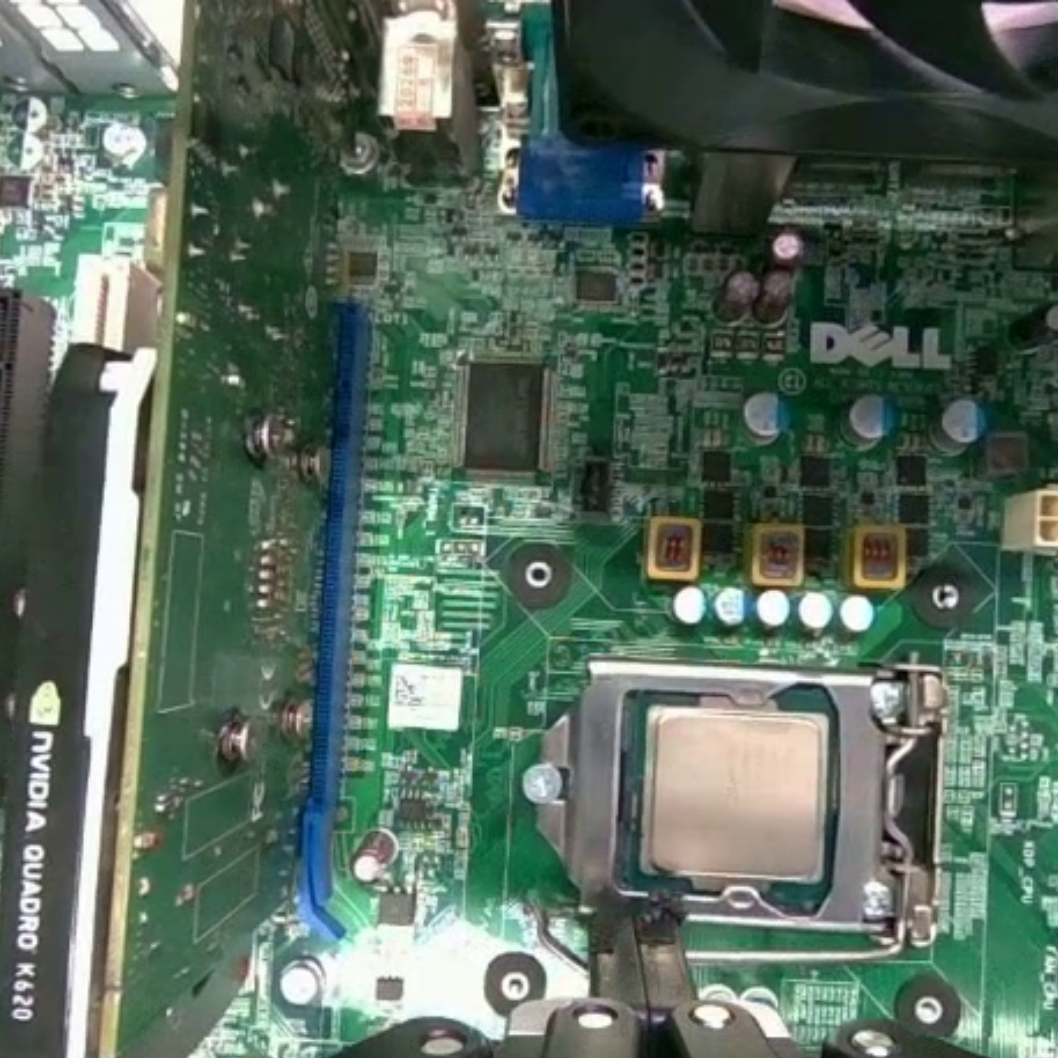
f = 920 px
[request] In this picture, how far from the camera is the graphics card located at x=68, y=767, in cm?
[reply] 10 centimetres
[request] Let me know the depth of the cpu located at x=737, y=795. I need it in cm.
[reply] 16 centimetres
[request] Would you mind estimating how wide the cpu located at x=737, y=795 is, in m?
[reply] 0.03 metres
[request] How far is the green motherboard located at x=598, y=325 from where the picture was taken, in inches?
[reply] 7 inches
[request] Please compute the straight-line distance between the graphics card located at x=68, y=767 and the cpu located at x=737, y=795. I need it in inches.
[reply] 4 inches
